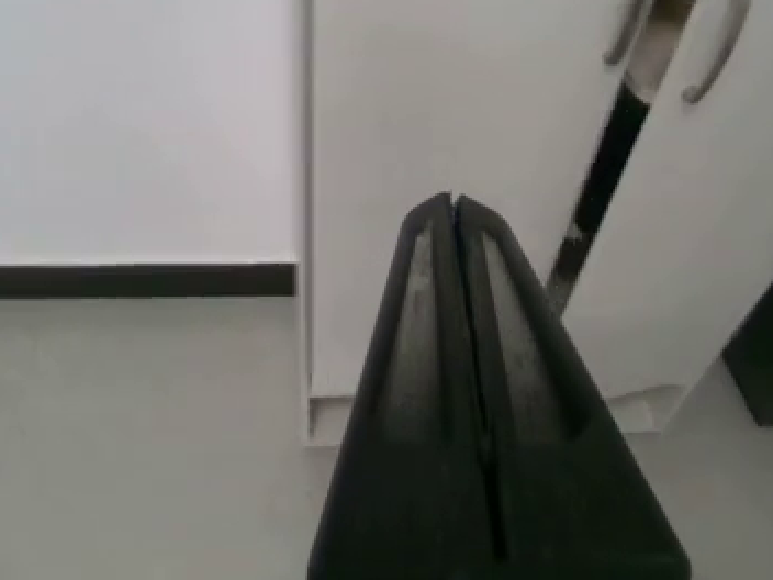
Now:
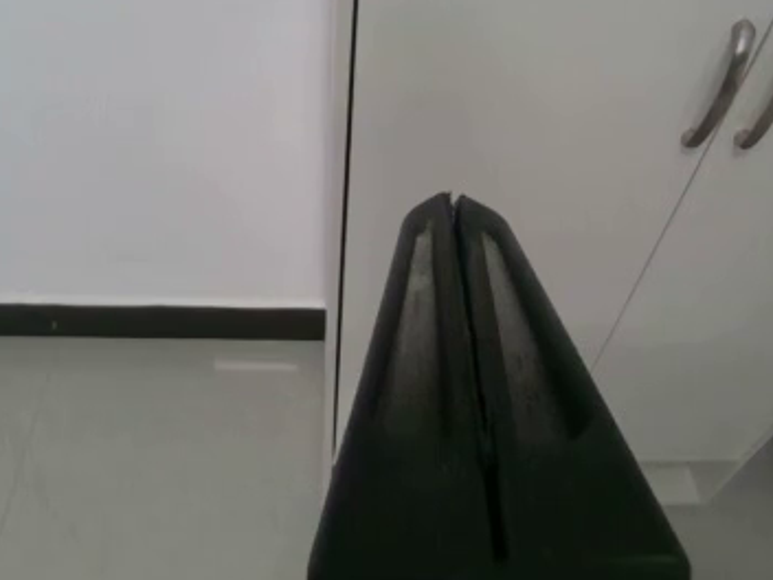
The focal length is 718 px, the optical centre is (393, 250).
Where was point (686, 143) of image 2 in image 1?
[607, 60]
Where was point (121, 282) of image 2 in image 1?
[106, 242]
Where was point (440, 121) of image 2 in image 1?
[392, 42]
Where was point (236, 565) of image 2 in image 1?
[222, 499]
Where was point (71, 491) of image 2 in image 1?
[63, 438]
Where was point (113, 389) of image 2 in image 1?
[100, 346]
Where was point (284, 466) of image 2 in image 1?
[265, 410]
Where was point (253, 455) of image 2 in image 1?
[236, 401]
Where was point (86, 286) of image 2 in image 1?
[72, 247]
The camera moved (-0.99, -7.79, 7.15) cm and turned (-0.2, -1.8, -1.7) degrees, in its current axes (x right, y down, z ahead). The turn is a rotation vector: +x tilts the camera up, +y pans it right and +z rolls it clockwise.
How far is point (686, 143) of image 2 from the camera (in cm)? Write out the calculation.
Same point in image 1: (607, 60)
Lens distortion: small
Without the rotation = (607, 60) rotated by (0.2, 1.8, 1.7) degrees = (638, 62)
Parallax in y = 62 - 143 = -81 px
Pixels from centre = 62 - 250 = -188 px
Depth = (focal length × move down - pixels from centre × move ahead) / parallax = (718 × (-7.79) - (-188) × 7.15) / (-81) = (-5593.22 - (-1344.2)) / (-81) = -4249.02 / (-81) = 52.5 cm
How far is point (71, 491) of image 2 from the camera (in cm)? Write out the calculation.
Same point in image 1: (63, 438)
Lens distortion: small
Without the rotation = (63, 438) rotated by (0.2, 1.8, 1.7) degrees = (85, 423)
Parallax in y = 423 - 491 = -68 px
Pixels from centre = 423 - 250 = 173 px
Depth = (focal length × move down - pixels from centre × move ahead) / parallax = (718 × (-7.79) - 173 × 7.15) / (-68) = (-5593.22 - 1236.95) / (-68) = -6830.17 / (-68) = 100.4 cm
